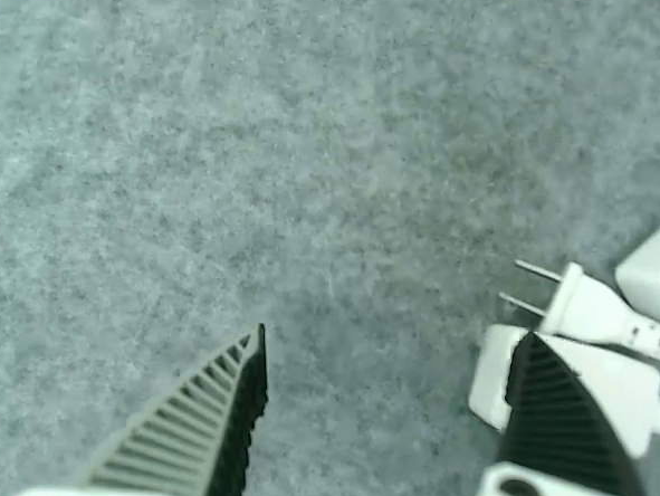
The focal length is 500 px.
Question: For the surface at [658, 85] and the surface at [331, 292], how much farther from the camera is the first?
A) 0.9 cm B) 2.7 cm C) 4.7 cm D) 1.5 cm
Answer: B

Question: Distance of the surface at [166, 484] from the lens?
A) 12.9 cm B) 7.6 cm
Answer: B

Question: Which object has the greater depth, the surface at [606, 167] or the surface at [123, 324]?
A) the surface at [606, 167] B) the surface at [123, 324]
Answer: A

